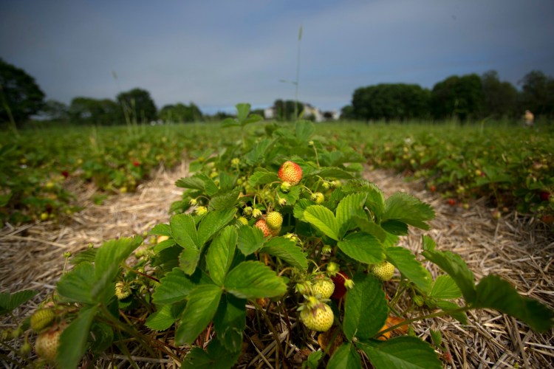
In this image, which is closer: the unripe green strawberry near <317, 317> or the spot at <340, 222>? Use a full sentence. Comparing the unripe green strawberry near <317, 317> and the spot at <340, 222>, the smaller distance from the camera belongs to the unripe green strawberry near <317, 317>.
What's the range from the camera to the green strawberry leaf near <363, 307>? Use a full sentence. The green strawberry leaf near <363, 307> lies at roughly 248 millimetres from the camera.
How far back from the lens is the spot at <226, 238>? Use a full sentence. Relative to the camera, the spot at <226, 238> sits at a depth of 249 millimetres.
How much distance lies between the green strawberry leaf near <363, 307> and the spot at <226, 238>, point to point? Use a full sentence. As the crow flies, the green strawberry leaf near <363, 307> to the spot at <226, 238> is 132 millimetres.
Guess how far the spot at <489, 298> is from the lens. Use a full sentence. From the lens, the spot at <489, 298> is about 204 millimetres away.
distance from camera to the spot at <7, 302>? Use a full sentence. The distance from the camera to the spot at <7, 302> is 255 millimetres.
